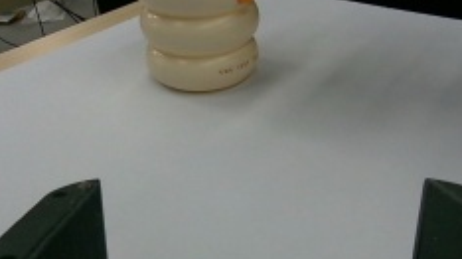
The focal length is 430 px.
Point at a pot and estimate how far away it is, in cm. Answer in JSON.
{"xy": [196, 20], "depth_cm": 33.2}
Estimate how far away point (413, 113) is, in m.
0.35
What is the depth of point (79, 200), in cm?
8.9
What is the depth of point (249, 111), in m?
0.35
